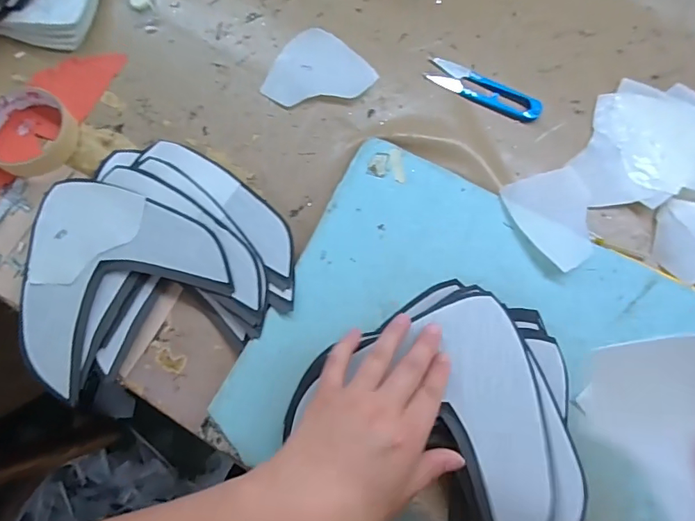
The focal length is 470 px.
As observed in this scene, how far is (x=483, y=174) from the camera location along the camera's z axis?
44.3 cm

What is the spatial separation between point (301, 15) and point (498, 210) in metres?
0.284

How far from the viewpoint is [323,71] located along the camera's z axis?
0.467 m

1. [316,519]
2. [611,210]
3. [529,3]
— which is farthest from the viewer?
[529,3]

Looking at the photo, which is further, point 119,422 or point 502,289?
point 119,422

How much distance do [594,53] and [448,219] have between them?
0.801 ft

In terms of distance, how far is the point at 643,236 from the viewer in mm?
433

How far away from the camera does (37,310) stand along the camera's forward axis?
1.331ft

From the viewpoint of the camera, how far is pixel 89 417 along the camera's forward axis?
103.6 cm

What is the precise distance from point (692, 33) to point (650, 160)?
0.156 m

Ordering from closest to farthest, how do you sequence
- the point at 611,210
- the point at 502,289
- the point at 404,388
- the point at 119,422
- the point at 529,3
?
1. the point at 404,388
2. the point at 502,289
3. the point at 611,210
4. the point at 529,3
5. the point at 119,422

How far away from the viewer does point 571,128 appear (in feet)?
1.500

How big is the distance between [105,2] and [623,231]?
0.563m

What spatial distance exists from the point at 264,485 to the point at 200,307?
0.196 m

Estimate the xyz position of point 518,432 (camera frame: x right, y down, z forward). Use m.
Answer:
(0.123, 0.124, 0.339)

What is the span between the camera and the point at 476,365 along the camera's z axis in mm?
351

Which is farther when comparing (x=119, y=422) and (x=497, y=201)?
(x=119, y=422)

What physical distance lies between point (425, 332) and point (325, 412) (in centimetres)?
9.9

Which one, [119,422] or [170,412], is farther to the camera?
[119,422]

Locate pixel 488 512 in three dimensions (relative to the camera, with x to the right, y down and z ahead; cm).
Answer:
(9.9, 17.7, 33.0)

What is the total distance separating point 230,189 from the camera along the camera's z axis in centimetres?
43.3

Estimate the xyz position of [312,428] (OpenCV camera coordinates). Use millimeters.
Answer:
(-22, 104, 290)

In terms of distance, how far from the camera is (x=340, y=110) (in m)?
0.464
